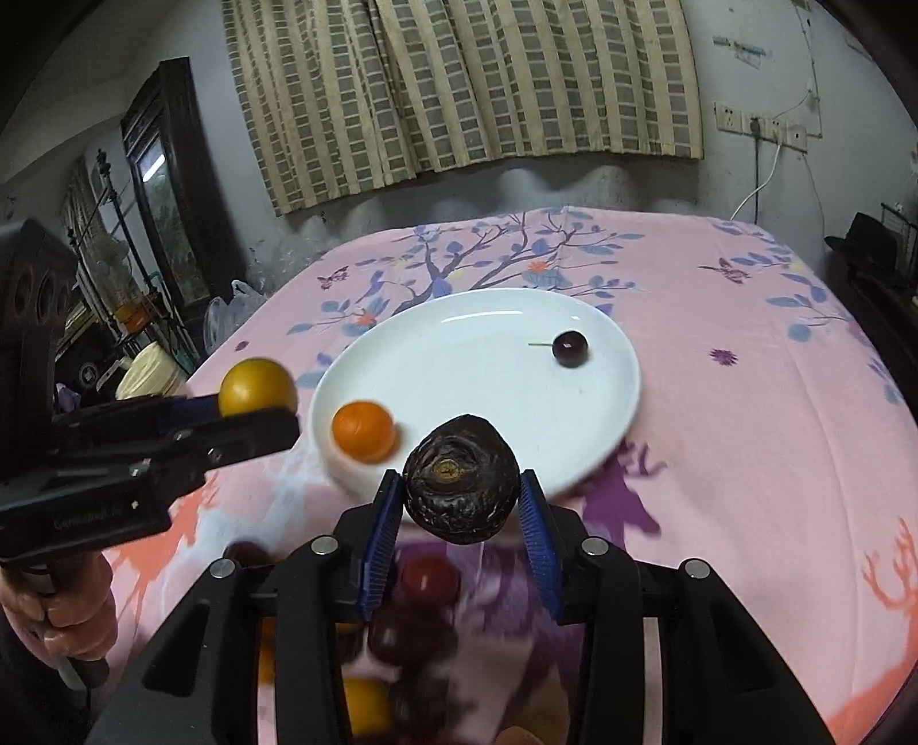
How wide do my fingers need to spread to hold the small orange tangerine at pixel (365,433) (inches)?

1.8 in.

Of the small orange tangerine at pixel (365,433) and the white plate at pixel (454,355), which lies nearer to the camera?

The small orange tangerine.

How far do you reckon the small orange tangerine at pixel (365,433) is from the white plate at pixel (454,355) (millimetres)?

131 mm.

